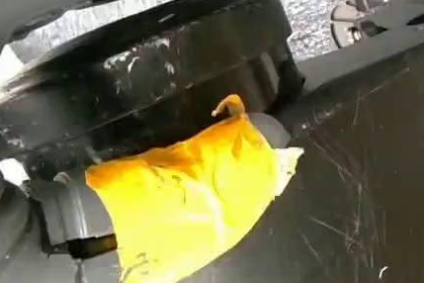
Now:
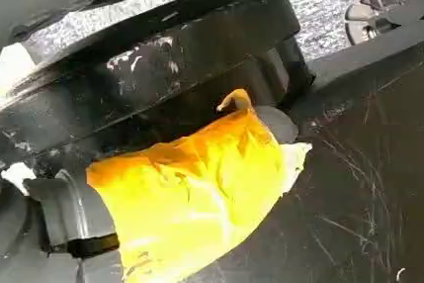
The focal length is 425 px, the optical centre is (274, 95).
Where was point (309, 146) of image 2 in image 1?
[301, 151]
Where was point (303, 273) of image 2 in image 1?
[291, 271]
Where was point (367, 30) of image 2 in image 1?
[352, 31]
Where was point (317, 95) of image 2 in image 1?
[308, 98]
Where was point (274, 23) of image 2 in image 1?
[267, 26]
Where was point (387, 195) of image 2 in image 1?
[373, 196]
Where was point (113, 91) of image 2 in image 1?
[109, 91]
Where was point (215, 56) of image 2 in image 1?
[210, 59]
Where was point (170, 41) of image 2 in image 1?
[167, 42]
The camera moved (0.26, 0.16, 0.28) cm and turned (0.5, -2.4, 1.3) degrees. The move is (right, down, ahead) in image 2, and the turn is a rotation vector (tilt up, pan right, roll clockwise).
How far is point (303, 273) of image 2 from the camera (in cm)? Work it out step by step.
Same point in image 1: (291, 271)
Lens distortion: small
Corrected for the turn = (291, 271) rotated by (-0.5, 2.4, -1.3) degrees = (313, 275)
Disparity in x = 313 − 303 = 10 px
Pixels from centre = 313 − 274 = 39 px
Depth = (focal length × move right − pixels from centre × move ahead) ÷ disparity = (425 × 0.26 − 39 × 0.28) ÷ 10 = (110.5 − 10.92) ÷ 10 = 99.58 ÷ 10 = 10.0 cm
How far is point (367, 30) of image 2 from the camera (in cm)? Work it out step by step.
Same point in image 1: (352, 31)
Lens distortion: small
Corrected for the turn = (352, 31) rotated by (-0.5, 2.4, -1.3) degrees = (369, 32)
Disparity in x = 369 − 367 = 2 px, too small to triangulate
Estimated depth ≈ 43.7 cm
